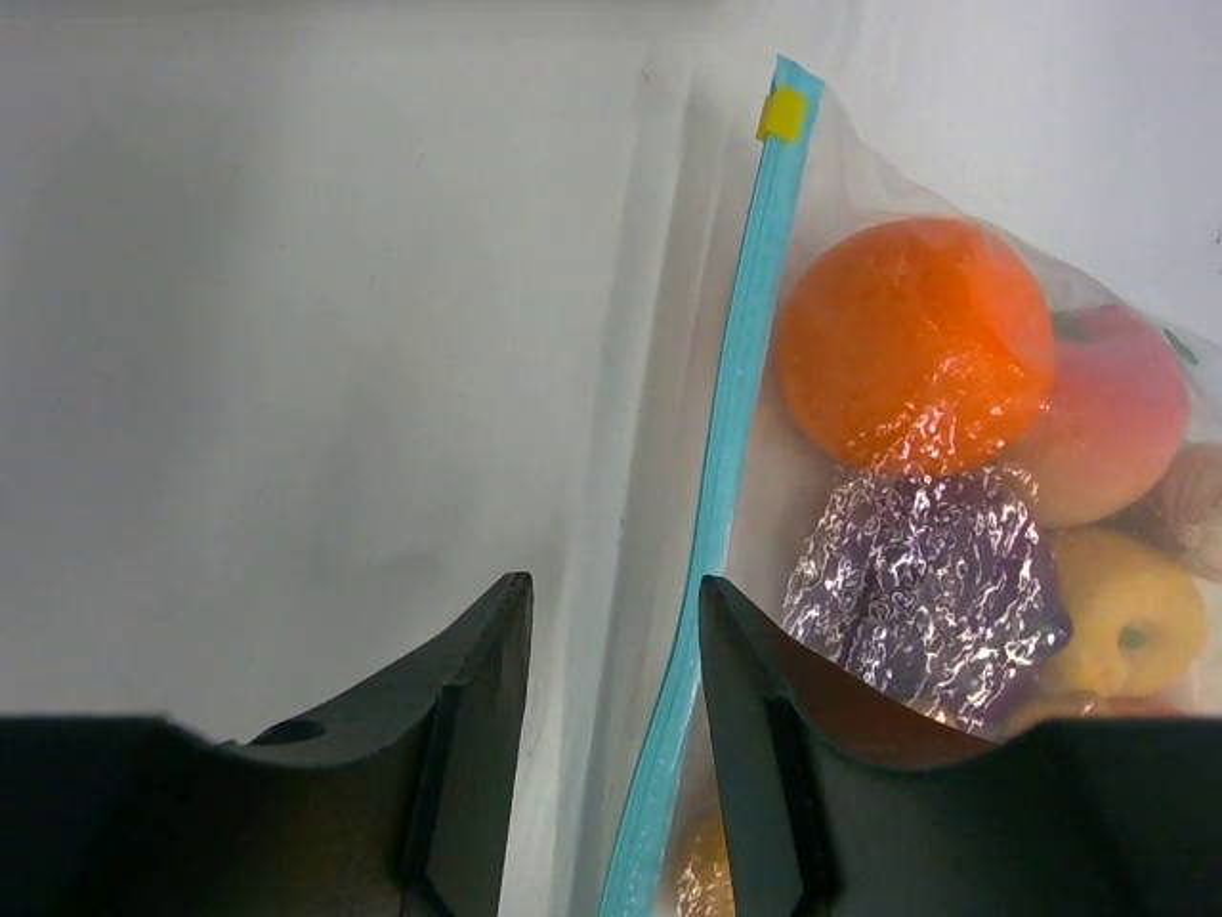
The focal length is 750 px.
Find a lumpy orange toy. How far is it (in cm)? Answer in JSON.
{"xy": [913, 335], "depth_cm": 20.2}
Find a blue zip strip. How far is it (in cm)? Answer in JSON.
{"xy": [638, 854], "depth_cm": 19.9}
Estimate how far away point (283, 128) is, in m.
0.173
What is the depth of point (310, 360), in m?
0.172
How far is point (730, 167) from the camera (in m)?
0.242
